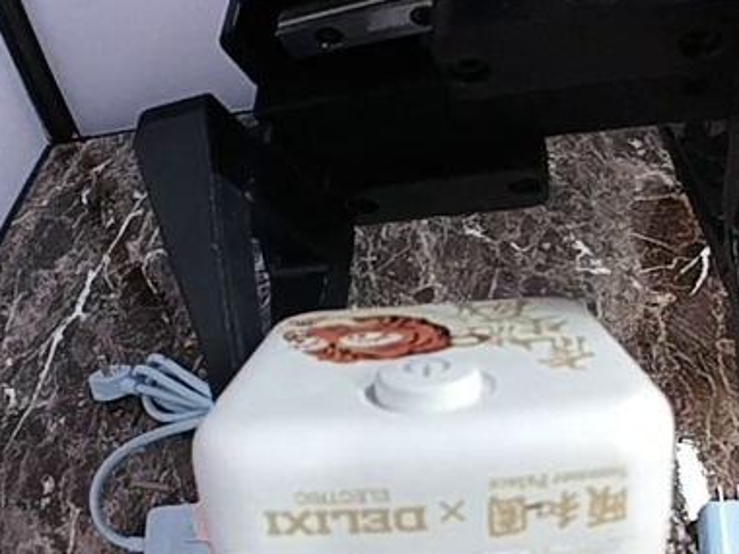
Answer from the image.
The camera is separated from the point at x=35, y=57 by 75.1 centimeters.
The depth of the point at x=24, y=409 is 50.8 centimeters.
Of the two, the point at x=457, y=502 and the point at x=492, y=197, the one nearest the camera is the point at x=457, y=502.
